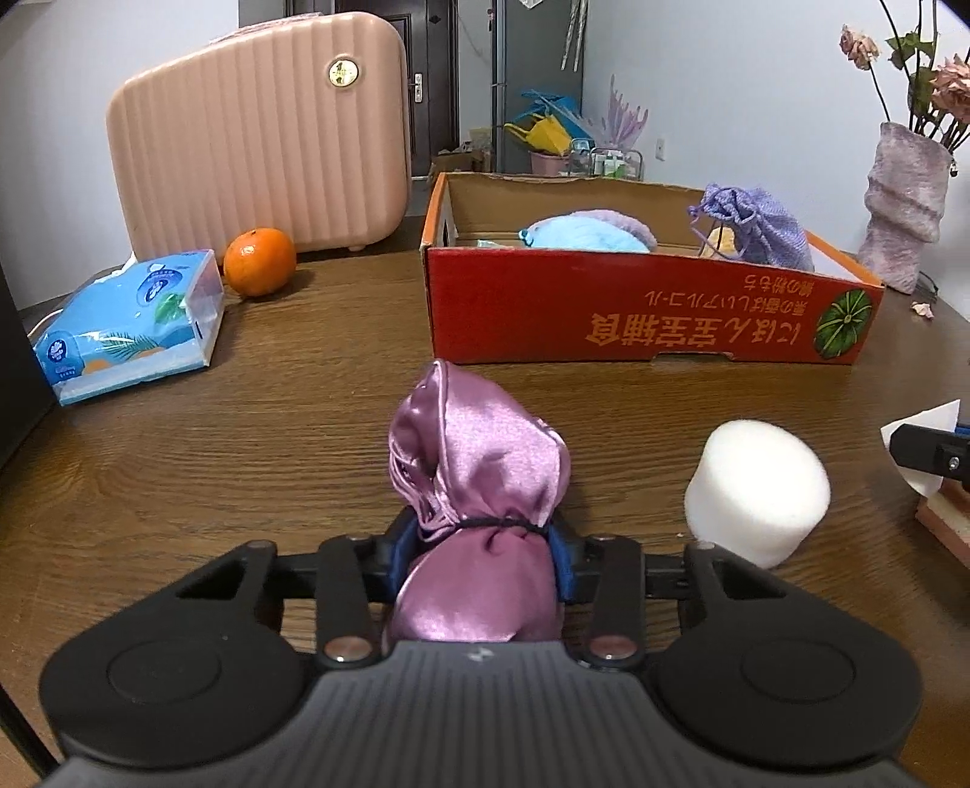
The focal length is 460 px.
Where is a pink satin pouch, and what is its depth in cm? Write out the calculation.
Position in the image: (470, 455)
Edge pixels: (406, 501), (558, 503)
Span in the image = √((558 − 406)² + (503 − 501)²) = 152 px
Real span ≈ 4.4 cm
Distance from the camera = focal length × real span ÷ span in the image = 460 × 4.4 ÷ 152 = 13.3 cm
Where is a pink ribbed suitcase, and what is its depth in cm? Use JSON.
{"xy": [280, 126], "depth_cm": 30.8}
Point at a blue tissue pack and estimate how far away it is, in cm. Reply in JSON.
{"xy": [146, 321], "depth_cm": 22.3}
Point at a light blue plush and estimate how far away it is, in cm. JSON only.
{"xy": [581, 233], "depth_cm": 25.4}
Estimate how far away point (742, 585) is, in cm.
8.0
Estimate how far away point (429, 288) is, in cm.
22.7
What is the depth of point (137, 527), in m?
0.16
